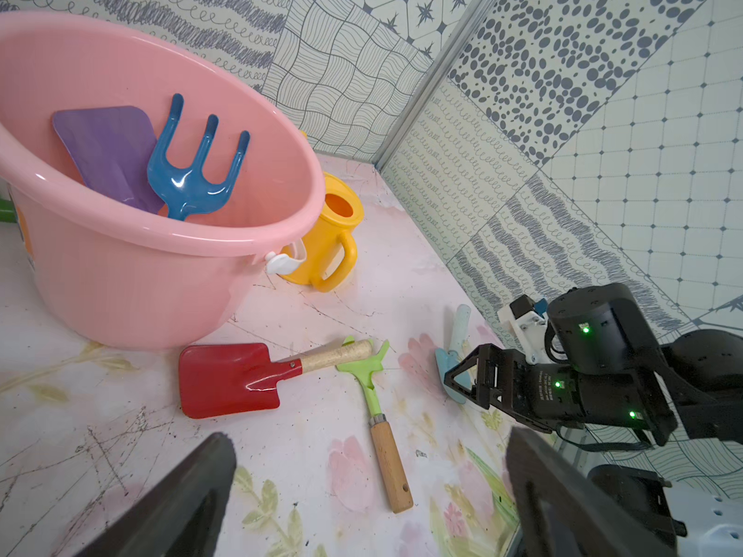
**Question:** Where would the pink bucket at [146, 279] land, bottom or top, once the image is given a quarter-turn clockwise?
**Answer:** top

**Question:** If the hand sits mid-frame, which side of it, right or left, has more room to spare because of the pink bucket at [146, 279]?
**Answer:** right

